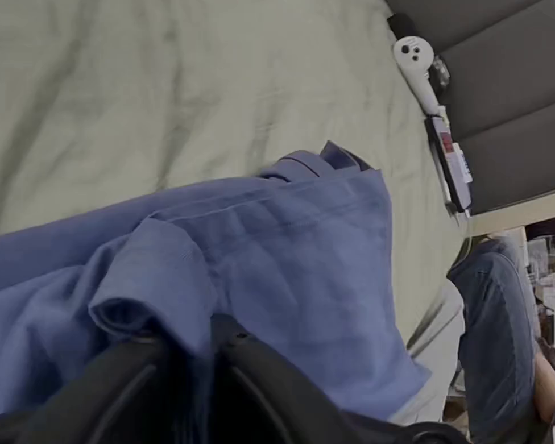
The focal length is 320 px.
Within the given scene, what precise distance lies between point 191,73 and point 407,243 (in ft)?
0.933

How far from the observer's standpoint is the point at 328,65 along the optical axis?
0.306 m

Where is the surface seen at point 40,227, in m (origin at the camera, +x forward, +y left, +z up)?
(0.109, 0.097, -0.005)

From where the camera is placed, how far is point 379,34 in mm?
448

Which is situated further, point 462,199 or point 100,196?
point 462,199

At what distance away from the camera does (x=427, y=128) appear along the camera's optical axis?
1.576 ft

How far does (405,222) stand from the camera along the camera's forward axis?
35.4 centimetres

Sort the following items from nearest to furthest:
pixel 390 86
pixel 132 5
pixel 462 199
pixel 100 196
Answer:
1. pixel 100 196
2. pixel 132 5
3. pixel 390 86
4. pixel 462 199

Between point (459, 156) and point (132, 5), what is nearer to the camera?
point (132, 5)

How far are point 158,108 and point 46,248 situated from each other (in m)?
0.099

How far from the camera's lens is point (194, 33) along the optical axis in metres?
0.192

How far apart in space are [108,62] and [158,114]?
0.042 metres

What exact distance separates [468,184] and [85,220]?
59.4cm

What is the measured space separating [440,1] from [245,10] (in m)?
0.485

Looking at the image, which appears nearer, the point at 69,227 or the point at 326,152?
the point at 69,227

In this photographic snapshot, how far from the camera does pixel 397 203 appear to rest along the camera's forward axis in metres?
0.348

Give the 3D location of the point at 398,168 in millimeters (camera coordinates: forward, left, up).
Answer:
(368, -145, 58)

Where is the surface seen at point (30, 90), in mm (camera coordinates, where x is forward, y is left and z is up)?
(113, 116, 62)

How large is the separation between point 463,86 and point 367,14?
0.774 ft

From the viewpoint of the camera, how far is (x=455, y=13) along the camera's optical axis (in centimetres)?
47.3

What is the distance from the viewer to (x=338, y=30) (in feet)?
1.132

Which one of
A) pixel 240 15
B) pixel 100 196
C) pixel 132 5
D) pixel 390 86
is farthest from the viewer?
pixel 390 86

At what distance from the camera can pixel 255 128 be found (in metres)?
0.214
